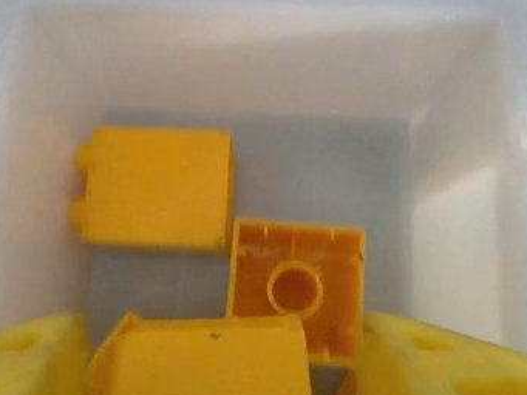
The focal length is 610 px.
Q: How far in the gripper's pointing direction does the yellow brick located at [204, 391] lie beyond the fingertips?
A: 0.2 in.
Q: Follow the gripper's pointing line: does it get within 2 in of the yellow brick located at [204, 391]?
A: Yes.
